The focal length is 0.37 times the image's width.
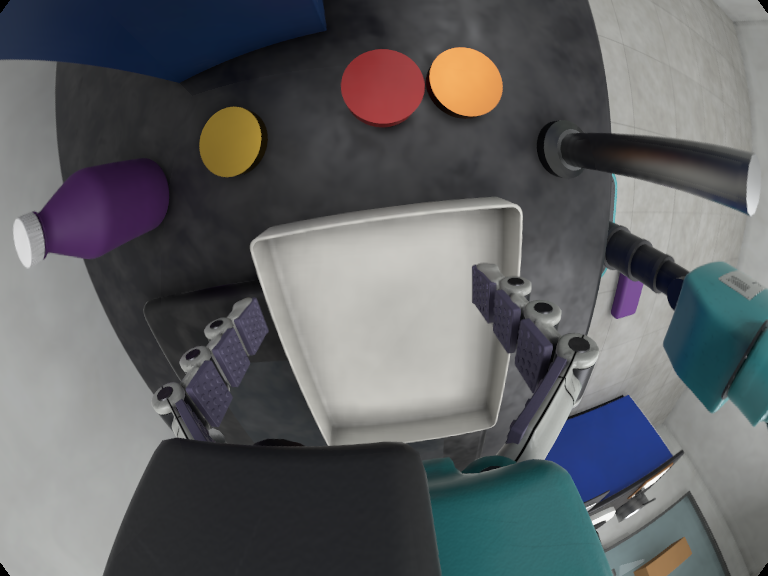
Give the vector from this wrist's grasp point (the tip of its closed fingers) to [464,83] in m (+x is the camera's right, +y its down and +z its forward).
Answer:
(0.083, -0.189, 0.053)

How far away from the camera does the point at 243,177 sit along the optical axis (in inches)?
9.87

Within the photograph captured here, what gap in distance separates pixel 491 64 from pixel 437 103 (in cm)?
6.8

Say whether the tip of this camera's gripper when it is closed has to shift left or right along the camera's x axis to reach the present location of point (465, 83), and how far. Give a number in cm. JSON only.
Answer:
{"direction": "right", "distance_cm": 8.4}

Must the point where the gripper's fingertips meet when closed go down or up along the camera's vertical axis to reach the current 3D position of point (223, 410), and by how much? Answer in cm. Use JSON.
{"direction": "down", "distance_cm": 4.4}

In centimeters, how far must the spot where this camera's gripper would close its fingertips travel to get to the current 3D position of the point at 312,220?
11.2

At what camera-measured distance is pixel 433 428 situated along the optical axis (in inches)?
13.25

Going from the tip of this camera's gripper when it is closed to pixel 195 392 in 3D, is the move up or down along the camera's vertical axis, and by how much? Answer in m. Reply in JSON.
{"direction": "down", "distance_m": 0.032}

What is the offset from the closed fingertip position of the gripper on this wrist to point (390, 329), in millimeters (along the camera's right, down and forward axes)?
(17, 36, 140)

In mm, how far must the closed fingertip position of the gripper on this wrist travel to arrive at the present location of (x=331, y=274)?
119

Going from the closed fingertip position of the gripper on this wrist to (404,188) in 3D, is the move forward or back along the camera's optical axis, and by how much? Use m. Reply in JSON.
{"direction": "forward", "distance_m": 0.115}

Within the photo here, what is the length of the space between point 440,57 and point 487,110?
2.57 inches

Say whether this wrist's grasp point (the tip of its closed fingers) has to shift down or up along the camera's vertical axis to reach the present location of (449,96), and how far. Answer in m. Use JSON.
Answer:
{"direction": "up", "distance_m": 0.176}

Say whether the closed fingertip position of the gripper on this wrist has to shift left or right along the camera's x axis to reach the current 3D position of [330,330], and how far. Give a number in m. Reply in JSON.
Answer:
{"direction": "left", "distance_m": 0.045}

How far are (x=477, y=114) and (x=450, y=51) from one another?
2.59 inches

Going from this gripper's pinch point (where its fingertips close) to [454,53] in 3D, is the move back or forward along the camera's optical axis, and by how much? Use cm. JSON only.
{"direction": "forward", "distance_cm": 3.9}

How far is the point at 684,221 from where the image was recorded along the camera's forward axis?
1.17 metres

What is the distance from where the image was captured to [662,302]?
1.46 m

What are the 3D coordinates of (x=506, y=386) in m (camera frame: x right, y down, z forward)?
(0.188, 0.151, 0.392)

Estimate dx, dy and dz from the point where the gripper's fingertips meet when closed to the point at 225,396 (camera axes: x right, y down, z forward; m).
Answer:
(-0.056, 0.040, -0.048)
